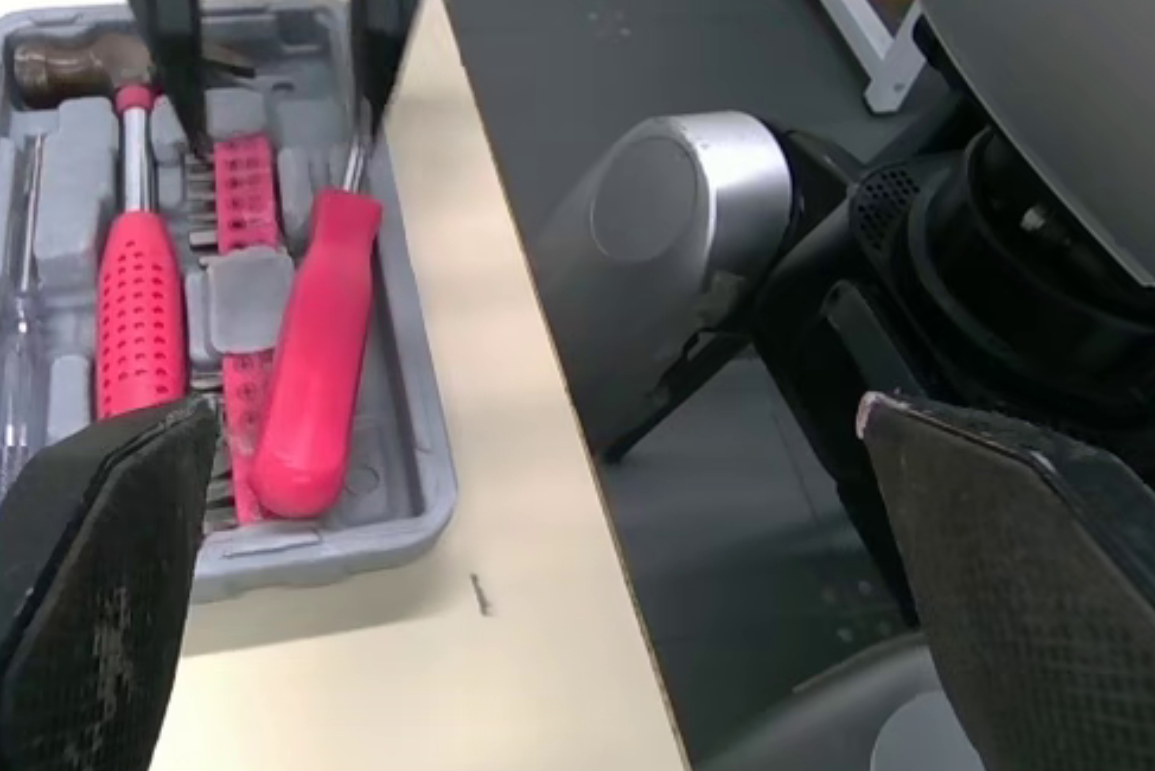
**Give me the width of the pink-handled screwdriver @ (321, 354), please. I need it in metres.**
0.020 m.

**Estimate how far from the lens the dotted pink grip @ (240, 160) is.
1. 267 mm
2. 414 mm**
1

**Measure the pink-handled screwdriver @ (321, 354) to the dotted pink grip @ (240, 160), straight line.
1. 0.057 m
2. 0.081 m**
2

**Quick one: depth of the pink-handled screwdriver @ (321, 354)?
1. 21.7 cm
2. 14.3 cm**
1

